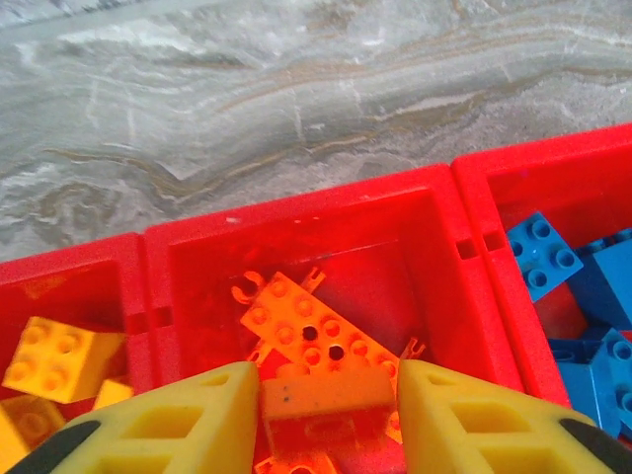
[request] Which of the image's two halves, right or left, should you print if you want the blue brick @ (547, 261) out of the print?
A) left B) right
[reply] A
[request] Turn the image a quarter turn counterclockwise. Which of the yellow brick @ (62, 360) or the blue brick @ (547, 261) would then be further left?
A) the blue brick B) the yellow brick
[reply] A
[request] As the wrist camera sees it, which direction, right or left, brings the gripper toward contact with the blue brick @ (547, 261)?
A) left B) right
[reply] B
